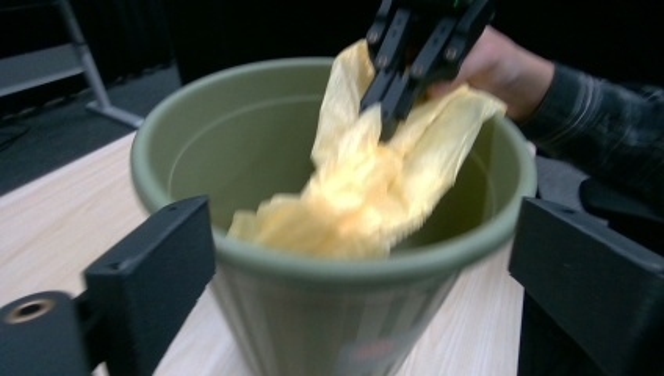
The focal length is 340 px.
Q1. Which is the more distant of pixel (166, 88) and pixel (387, 151)? Use a full sentence.
A1. Of the two, pixel (166, 88) and pixel (387, 151), the farther is pixel (166, 88).

Q2. Camera-to-pixel (155, 61) range? Use a full sentence.
A2. The distance from the camera to pixel (155, 61) comes out to 260.2 centimetres.

Q3. Can you see whether pixel (248, 314) or pixel (500, 191) is farther from the camera? Use a full sentence.
A3. Of pixel (248, 314) and pixel (500, 191), the camera is farther from pixel (500, 191).

Q4. Estimate the distance from the camera to pixel (627, 206). Tell me briefly.
A4. The distance from the camera to pixel (627, 206) is 46.8 centimetres.

Q5. How far from the camera would you say pixel (462, 314) is? Tell me briefly.
A5. The distance between the lens and pixel (462, 314) is 32.6 centimetres.

